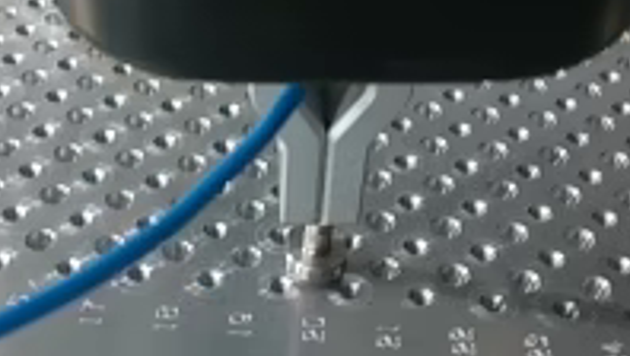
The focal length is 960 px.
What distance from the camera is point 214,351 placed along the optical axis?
252mm

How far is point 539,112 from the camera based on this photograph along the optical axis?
34.9 cm

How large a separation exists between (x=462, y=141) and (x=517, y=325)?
81mm

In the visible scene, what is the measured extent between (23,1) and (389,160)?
16.1cm

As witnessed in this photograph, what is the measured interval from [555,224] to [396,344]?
7.4 centimetres

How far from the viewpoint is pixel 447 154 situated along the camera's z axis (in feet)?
1.067

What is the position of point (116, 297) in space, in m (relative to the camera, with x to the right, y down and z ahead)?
(-0.054, 0.033, 0.262)

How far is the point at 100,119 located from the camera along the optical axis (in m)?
0.320

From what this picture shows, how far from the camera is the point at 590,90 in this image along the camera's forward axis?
36.5cm

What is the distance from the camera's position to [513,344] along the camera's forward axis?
0.265 metres

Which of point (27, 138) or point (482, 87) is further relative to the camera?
point (482, 87)

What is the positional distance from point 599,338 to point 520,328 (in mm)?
21

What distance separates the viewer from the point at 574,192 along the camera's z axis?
1.041 feet

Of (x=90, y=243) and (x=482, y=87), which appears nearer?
(x=90, y=243)

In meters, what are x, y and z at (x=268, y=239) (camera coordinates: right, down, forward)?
(-0.014, 0.018, 0.285)

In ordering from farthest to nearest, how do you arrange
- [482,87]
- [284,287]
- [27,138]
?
1. [482,87]
2. [27,138]
3. [284,287]

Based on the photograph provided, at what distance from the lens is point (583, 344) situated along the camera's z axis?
26.8 centimetres
